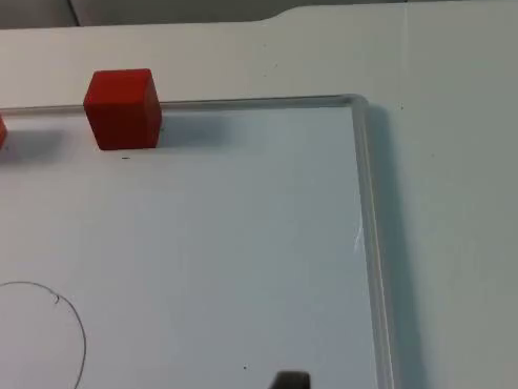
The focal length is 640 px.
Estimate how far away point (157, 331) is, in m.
0.446
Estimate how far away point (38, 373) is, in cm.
42.5
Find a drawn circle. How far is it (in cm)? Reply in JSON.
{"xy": [43, 338], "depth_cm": 44.2}
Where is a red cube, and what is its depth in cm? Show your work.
Position in the image: (122, 107)
Endpoints: (121, 71), (124, 149)
Size in the image = √((124 - 121)² + (149 - 71)²) = 78 px
Real size ≈ 6.5 cm
Depth = focal length × real size / size in the image = 640 × 6.5 / 78 = 53.3 cm
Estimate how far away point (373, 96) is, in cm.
63.0
